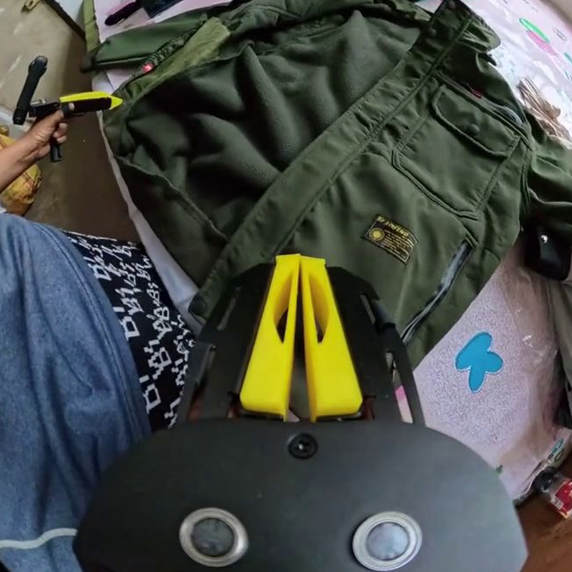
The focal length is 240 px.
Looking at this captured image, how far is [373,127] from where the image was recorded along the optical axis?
32.8 centimetres

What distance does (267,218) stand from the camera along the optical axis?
327 millimetres

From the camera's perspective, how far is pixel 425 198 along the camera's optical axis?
0.30 metres

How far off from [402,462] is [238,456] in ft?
0.12

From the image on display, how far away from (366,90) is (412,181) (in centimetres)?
21.1

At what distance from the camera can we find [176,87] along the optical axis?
0.902 feet

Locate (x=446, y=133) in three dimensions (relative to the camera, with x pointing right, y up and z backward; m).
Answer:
(0.286, 0.263, -0.318)

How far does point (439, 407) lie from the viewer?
0.38 meters

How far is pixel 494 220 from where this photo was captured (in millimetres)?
294

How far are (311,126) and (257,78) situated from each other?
0.14 metres

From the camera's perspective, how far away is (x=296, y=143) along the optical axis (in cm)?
33.2

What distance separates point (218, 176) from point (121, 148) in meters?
0.19

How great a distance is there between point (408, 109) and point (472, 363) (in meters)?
0.49

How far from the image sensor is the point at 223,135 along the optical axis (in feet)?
1.05

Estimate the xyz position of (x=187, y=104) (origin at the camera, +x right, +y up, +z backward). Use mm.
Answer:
(-163, 284, -302)

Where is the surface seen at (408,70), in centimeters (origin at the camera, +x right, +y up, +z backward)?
(23.3, 40.1, -30.7)

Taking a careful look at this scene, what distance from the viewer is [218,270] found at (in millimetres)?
348

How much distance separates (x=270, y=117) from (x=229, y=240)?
20.5cm
